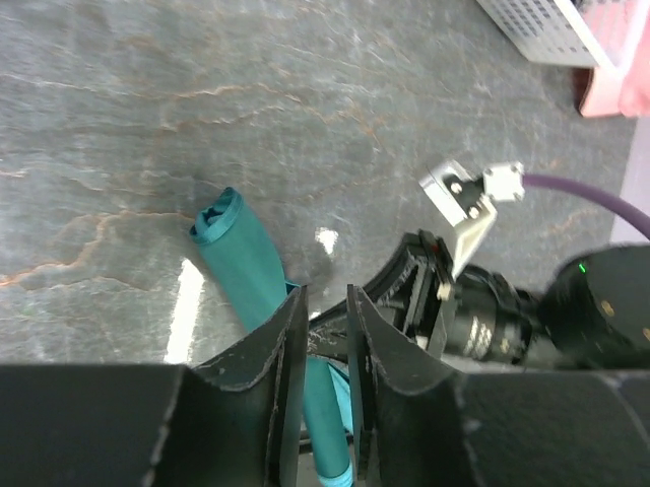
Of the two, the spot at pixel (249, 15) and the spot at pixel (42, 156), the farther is the spot at pixel (249, 15).
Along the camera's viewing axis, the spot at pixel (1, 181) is 23 cm out.
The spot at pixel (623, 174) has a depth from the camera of 74 cm.
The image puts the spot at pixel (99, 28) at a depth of 25 cm.
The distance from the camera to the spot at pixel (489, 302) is 26 cm.
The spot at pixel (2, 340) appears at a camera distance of 24 cm.
